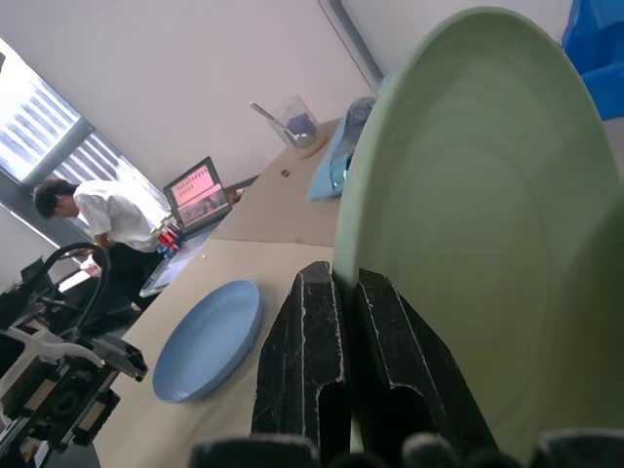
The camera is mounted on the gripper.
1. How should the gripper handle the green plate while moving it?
Keep a firm but gentle grip on its rim and move it slowly so it doesn't slip.
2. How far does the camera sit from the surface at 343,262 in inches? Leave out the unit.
3.3
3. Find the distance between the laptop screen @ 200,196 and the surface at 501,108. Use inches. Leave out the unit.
50.2
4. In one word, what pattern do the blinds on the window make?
Stripes
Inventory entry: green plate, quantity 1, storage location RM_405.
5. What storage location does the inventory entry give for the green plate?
The storage location given is RM_405.
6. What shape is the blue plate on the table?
Round and shallow
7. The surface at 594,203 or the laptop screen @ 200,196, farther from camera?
laptop screen @ 200,196
